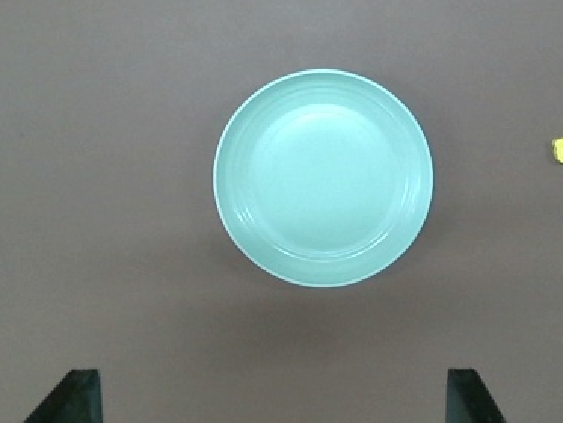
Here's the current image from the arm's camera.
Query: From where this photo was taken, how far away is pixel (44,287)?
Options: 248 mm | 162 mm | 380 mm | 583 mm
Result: 583 mm
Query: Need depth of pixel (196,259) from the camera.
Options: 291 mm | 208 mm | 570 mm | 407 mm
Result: 570 mm
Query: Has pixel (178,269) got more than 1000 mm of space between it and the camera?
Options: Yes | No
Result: No
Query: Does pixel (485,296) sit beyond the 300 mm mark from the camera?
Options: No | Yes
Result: Yes
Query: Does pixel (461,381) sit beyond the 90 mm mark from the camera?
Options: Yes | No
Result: Yes
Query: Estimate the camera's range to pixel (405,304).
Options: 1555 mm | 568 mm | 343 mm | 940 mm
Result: 568 mm
